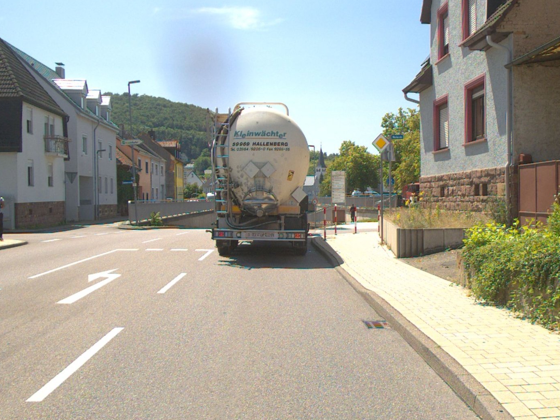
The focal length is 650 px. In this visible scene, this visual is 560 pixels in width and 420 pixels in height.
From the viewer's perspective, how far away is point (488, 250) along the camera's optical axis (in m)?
9.13

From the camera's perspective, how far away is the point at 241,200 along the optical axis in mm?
16311

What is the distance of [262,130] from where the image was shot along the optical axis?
628 inches

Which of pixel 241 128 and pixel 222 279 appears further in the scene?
pixel 241 128

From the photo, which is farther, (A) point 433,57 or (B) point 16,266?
(A) point 433,57

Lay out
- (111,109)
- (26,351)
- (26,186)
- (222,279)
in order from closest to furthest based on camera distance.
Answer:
1. (26,351)
2. (222,279)
3. (26,186)
4. (111,109)

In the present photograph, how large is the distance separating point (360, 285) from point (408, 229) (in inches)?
163

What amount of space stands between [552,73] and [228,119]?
7942mm

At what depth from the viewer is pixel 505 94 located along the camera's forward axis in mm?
15985

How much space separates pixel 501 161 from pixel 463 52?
14.6 ft

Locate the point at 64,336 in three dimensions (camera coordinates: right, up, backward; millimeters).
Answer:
(-2447, -1370, -7634)

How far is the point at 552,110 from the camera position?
15.4 meters

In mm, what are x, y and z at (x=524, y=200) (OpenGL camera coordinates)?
(5726, 207, -14967)

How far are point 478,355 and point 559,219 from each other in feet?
14.5

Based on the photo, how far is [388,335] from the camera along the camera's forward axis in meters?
7.51

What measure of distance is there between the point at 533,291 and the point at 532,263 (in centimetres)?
33

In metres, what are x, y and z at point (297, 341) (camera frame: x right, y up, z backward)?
(0.19, -1.39, -7.27)

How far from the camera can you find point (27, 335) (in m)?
7.71

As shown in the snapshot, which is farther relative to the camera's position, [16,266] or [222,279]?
[16,266]

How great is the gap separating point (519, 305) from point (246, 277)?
21.3 feet

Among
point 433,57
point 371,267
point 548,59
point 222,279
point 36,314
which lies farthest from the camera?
point 433,57

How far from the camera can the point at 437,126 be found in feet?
73.6

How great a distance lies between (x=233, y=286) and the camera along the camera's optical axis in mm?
11878
